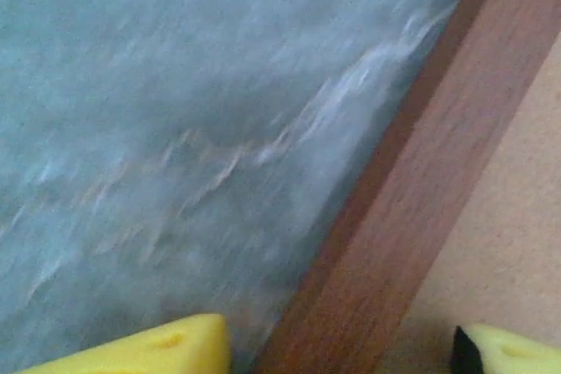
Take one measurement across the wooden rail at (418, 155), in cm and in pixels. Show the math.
True span: about 1.8 cm
Edges: (383, 136), (473, 187)
Span in pixels = sqrt((473 - 383)^2 + (187 - 136)^2) = 103 px
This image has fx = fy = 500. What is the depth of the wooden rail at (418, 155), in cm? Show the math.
Distance from the camera = focal length * true span / span in pixels = 500 * 1.8 / 103 = 8.7 cm
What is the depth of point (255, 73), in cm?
9.2
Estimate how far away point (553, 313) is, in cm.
10.8
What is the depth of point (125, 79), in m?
0.087
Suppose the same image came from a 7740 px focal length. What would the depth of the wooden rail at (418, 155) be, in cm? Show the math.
Distance from the camera = focal length * true span / span in pixels = 7740 * 1.8 / 103 = 135.3 cm
